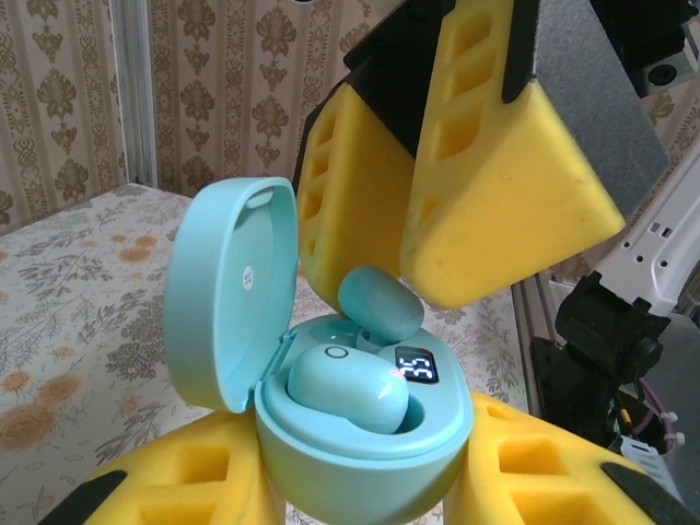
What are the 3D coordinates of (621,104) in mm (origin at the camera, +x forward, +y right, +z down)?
(83, 53, -31)

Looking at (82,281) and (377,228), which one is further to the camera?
(82,281)

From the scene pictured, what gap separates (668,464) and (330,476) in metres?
0.517

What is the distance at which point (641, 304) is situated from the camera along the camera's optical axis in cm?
37.0

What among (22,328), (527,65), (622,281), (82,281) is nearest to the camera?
(527,65)

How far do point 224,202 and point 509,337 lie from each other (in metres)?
0.565

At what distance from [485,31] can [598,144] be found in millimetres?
32

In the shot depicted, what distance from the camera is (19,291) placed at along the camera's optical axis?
48.3 cm

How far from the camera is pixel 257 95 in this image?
72.8 centimetres

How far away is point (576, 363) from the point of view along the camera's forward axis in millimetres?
437

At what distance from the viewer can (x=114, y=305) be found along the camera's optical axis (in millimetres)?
489

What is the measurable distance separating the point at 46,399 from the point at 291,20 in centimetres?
60.3

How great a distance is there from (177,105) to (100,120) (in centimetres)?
13.2

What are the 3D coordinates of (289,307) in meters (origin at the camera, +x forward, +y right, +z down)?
(0.107, -0.016, 0.011)

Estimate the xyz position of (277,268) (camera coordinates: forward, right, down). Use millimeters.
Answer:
(103, -18, 1)

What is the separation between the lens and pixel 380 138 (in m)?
0.125

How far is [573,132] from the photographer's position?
70 millimetres

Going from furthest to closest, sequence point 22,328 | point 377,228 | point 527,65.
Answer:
point 22,328, point 377,228, point 527,65

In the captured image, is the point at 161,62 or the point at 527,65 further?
the point at 161,62

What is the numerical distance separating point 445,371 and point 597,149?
1.95 inches

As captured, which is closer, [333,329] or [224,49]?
[333,329]

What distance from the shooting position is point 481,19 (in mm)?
84

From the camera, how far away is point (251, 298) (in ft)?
0.293
